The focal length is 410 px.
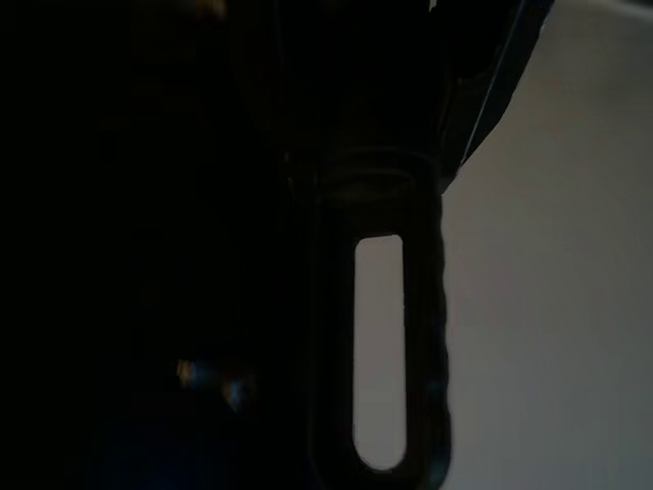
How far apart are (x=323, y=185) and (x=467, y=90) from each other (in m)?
0.027

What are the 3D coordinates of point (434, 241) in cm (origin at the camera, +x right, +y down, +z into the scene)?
(1.9, -0.2, 7.2)

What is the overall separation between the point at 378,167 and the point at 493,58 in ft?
0.076

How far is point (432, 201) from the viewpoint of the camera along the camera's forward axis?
70 millimetres

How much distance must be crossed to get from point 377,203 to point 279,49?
1.15 inches

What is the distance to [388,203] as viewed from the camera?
0.071 meters

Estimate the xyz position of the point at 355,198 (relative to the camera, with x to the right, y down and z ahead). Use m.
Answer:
(0.005, -0.010, 0.071)

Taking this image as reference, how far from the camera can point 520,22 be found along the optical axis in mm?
58

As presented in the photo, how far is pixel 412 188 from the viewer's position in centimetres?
6.9

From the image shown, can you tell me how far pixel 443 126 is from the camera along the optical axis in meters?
0.066

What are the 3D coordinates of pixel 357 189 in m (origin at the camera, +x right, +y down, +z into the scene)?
(0.005, -0.011, 0.070)

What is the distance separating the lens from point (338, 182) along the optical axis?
0.069 m

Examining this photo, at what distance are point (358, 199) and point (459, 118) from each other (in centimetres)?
2.1

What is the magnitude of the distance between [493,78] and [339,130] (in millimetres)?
25

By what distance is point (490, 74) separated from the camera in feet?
0.202

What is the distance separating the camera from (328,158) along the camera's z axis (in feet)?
0.222

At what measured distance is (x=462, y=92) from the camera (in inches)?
2.48
